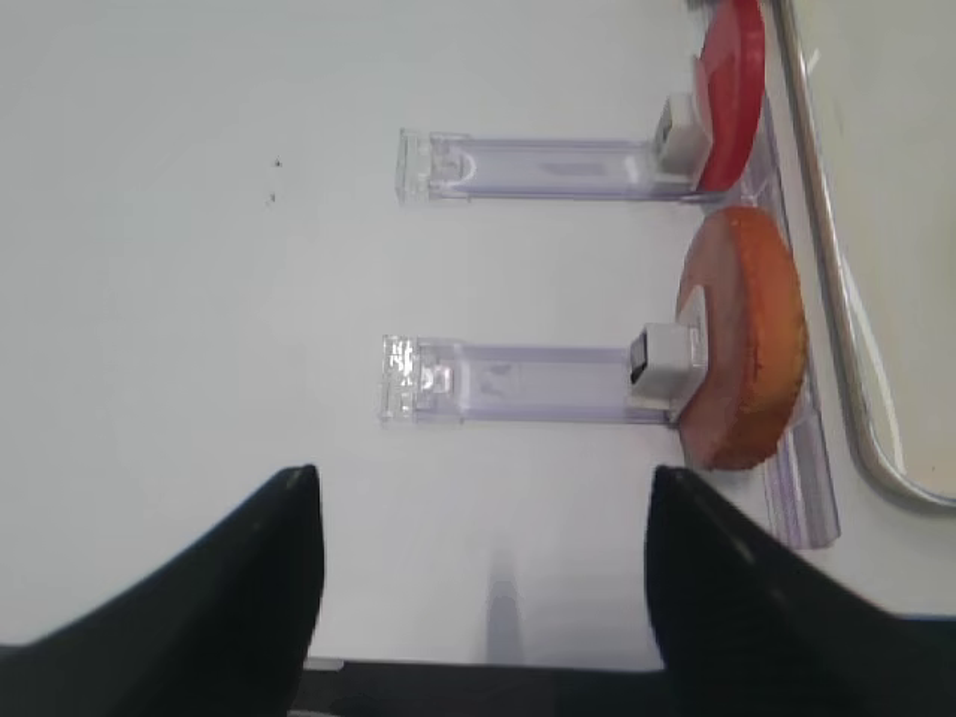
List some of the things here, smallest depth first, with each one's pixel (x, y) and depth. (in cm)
orange round disc: [743, 407]; 23.2 cm
white plastic block: [668, 362]; 27.9 cm
clear plastic rail: [802, 508]; 30.0 cm
red round disc: [732, 59]; 30.7 cm
clear plastic rail: [423, 380]; 32.4 cm
white plastic block: [683, 136]; 33.3 cm
metal-rimmed tray: [868, 184]; 36.4 cm
clear plastic rail: [432, 166]; 37.1 cm

